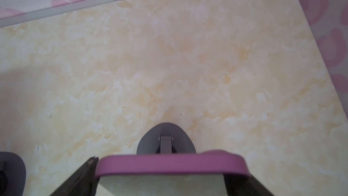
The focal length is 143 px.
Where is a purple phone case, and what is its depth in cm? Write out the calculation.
Position in the image: (169, 163)
Edge pixels: (97, 165), (246, 163)
Size in pixels = √((246 - 97)² + (165 - 163)²) = 149 px
True size ≈ 6.5 cm
Depth = focal length × true size / size in pixels = 143 × 6.5 / 149 = 6.2 cm
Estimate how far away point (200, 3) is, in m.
0.251
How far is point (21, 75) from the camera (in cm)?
24.4
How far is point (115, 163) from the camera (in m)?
0.061
